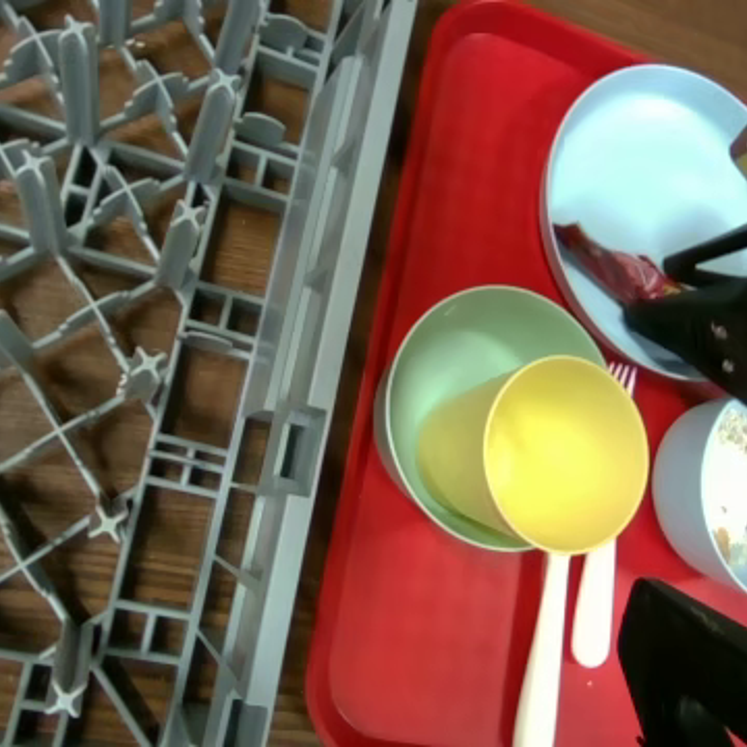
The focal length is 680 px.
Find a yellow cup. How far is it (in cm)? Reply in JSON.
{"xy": [532, 445], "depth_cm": 32.2}
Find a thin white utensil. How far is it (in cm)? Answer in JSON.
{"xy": [592, 629], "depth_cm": 34.6}
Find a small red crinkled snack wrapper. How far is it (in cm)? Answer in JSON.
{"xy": [627, 272], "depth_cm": 37.1}
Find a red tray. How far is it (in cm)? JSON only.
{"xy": [430, 600], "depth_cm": 33.3}
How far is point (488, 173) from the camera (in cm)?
37.1
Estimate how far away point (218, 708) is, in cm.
23.7
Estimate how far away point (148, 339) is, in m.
0.307
